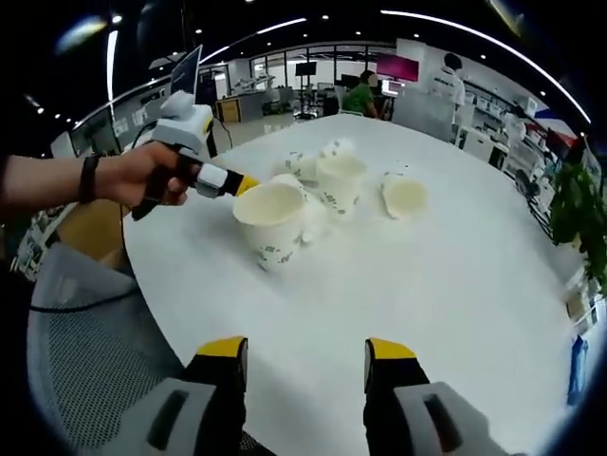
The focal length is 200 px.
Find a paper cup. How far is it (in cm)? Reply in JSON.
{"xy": [268, 211], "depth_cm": 20.3}
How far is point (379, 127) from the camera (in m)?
0.777
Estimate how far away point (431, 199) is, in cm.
35.5
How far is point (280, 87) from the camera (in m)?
3.729
